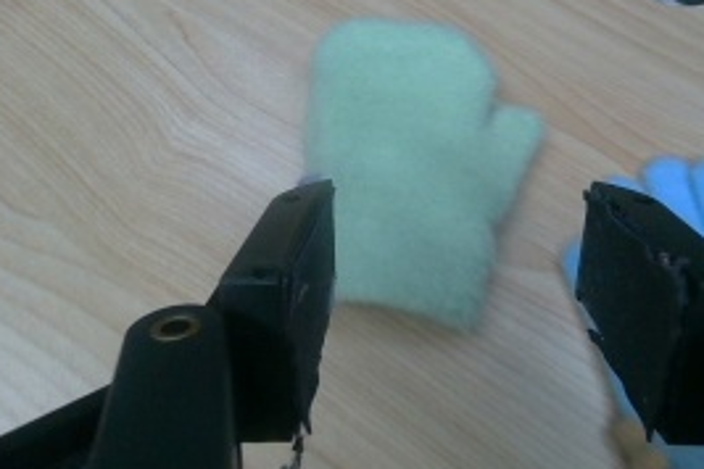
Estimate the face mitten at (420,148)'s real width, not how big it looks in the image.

approx. 75 mm

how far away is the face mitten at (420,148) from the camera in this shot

approx. 198 mm

